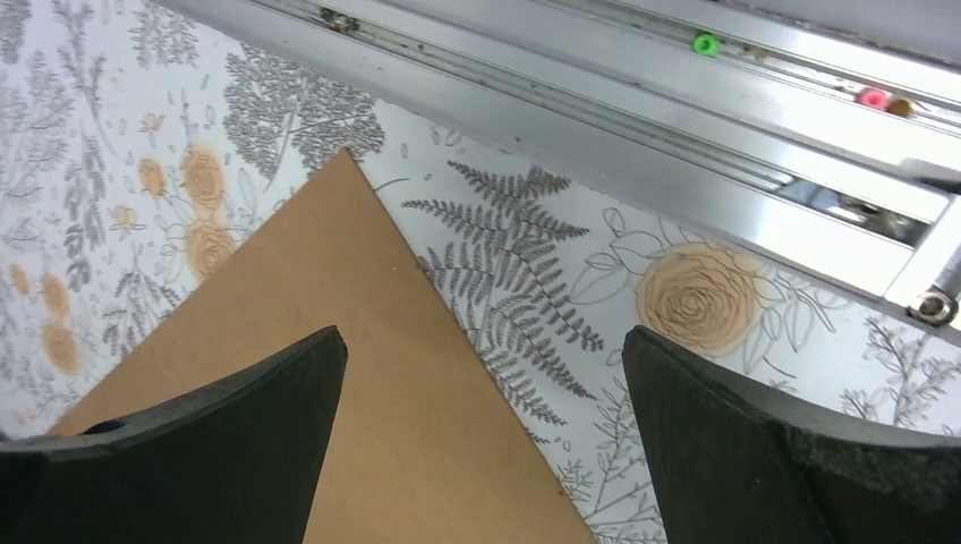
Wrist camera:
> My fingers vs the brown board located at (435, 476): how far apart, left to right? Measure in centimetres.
left 2.3 cm
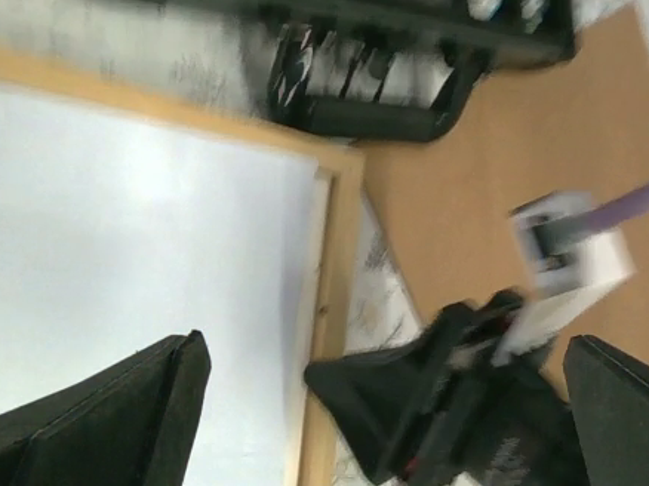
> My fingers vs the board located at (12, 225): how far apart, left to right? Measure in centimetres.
left 16.3 cm
